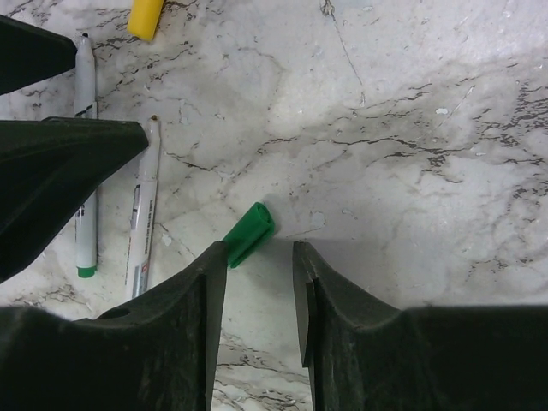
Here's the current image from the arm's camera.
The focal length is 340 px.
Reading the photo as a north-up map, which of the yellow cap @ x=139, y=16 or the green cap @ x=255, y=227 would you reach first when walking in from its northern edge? The yellow cap
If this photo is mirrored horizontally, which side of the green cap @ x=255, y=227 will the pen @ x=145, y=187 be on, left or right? Right
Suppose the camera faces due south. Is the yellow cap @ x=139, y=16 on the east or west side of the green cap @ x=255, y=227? East
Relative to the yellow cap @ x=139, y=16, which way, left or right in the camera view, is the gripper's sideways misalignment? Right
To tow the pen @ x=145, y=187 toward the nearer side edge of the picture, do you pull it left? Yes
